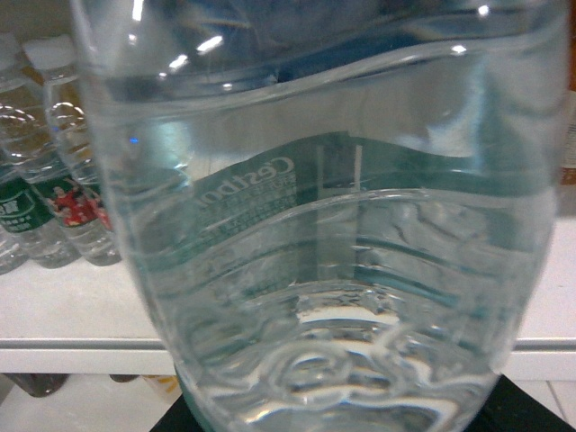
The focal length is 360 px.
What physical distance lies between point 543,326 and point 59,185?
0.431m

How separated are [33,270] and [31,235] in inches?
2.32

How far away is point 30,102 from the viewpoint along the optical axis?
30.2cm

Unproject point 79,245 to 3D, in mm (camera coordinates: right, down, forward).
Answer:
(-227, 23, 379)

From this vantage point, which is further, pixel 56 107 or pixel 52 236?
pixel 52 236

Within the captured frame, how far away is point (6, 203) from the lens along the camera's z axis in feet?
1.159

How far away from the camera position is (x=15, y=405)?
614mm

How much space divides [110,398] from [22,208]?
0.387 metres

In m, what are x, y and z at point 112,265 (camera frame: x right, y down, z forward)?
(-0.204, 0.047, 0.401)

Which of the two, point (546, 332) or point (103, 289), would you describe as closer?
point (546, 332)

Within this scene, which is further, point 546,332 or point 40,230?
point 40,230

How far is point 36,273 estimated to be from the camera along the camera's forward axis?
16.19 inches

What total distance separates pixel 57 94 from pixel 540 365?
0.426 meters

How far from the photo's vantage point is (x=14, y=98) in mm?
297

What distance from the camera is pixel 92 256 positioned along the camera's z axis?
0.391 m

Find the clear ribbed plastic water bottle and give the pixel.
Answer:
[324, 226]

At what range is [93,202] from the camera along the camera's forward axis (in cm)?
32.7

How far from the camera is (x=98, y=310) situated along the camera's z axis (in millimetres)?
355
